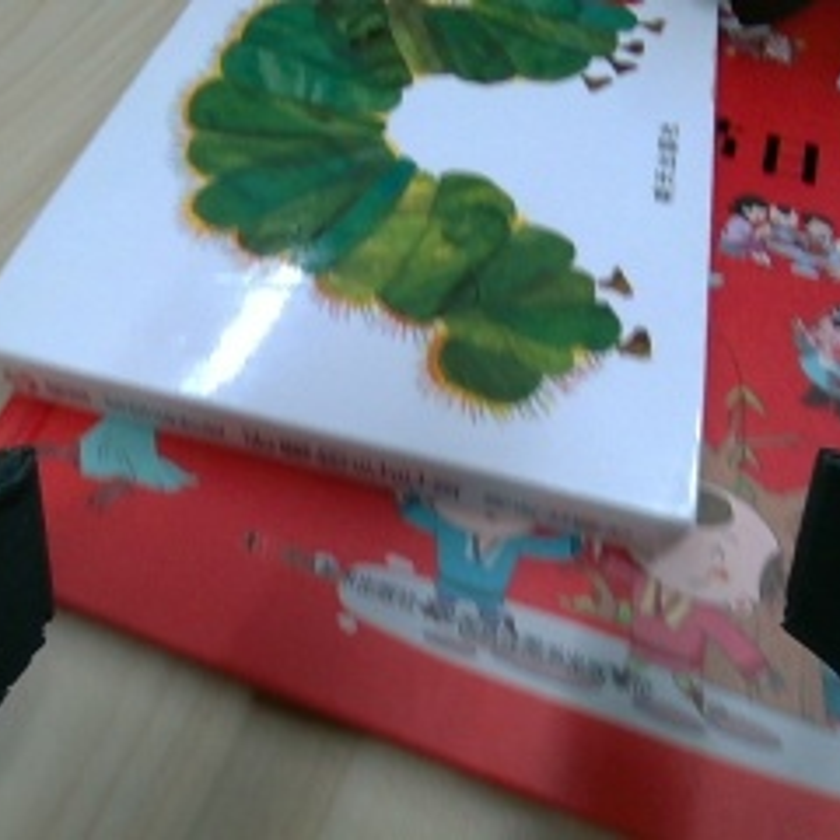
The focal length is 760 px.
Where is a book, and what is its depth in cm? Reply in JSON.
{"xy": [358, 271], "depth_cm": 14.3}
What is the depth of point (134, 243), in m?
0.147
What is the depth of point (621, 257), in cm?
14.5
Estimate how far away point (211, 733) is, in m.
0.125
